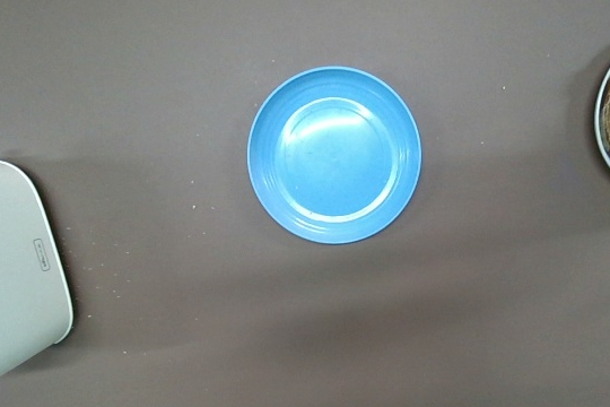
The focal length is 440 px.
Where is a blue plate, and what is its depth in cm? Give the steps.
Location: (334, 145)
Endpoints: (334, 67), (334, 243)
Size in pixels = 243 - 67 = 176 px
True size ~ 19.9 cm
Depth = focal length * true size / size in pixels = 440 * 19.9 / 176 = 49.8 cm
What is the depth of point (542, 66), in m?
0.505
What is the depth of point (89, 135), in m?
0.510
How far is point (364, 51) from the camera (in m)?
0.498
